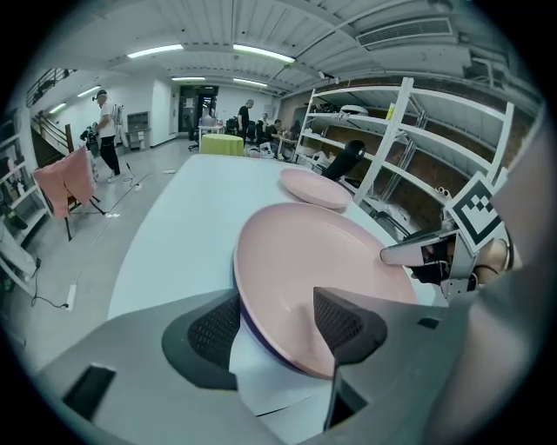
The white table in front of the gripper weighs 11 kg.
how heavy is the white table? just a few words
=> 11 kg
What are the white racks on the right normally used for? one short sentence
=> They're used for storing things on shelves.
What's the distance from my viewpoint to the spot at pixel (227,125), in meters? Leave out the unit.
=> 5.17
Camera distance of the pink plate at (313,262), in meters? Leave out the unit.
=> 0.20
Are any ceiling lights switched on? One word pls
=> Yes
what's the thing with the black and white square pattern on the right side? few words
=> A printed fiducial marker
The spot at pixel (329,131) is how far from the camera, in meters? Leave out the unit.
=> 2.60
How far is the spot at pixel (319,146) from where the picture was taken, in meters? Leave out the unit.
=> 2.94
